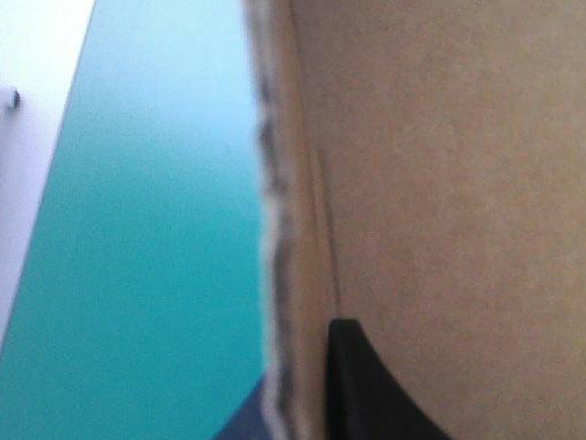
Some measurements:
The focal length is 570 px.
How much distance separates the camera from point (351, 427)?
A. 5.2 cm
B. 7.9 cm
B
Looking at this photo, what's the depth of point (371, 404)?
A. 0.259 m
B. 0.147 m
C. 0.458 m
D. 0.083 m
D
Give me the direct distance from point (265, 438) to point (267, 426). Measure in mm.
3 mm
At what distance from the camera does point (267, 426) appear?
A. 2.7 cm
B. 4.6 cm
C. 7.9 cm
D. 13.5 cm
C
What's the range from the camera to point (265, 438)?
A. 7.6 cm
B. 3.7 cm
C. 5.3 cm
A
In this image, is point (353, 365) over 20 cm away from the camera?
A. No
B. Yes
A
